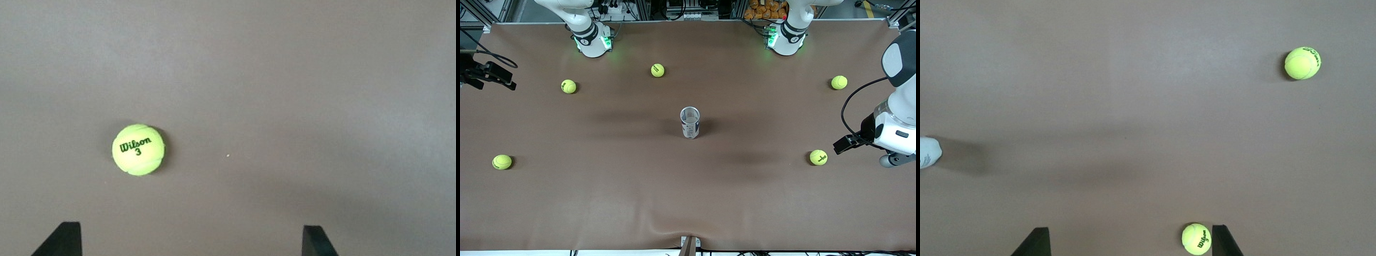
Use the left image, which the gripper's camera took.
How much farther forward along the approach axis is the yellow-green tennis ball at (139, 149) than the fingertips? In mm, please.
319

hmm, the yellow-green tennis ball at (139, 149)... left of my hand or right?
left

